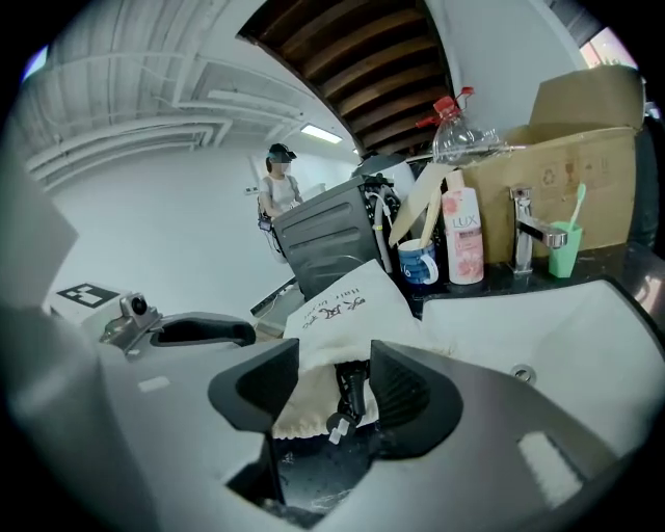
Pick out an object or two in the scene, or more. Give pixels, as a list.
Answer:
- black cord (347,400)

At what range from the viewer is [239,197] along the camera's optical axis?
5.853 ft

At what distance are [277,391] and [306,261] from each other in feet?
2.298

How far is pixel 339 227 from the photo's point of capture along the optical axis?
586mm

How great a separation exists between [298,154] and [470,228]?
329.3 centimetres

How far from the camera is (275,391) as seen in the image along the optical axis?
77 mm

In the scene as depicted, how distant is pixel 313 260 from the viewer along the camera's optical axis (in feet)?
2.409

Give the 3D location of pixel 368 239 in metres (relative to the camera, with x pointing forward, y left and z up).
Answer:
(0.549, -0.120, 0.090)

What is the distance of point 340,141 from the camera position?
286.2 centimetres

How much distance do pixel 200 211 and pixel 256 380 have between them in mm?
2072

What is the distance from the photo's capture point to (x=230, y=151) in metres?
1.639

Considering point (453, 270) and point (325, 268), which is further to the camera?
point (325, 268)

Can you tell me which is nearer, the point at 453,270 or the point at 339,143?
the point at 453,270

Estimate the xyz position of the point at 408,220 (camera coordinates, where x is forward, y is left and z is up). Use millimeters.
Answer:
(363, -185, 110)

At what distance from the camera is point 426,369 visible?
61 mm

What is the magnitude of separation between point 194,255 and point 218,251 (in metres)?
0.270

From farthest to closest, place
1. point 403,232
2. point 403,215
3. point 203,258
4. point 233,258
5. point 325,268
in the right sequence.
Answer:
point 233,258, point 203,258, point 325,268, point 403,215, point 403,232

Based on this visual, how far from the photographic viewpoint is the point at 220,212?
1.580m
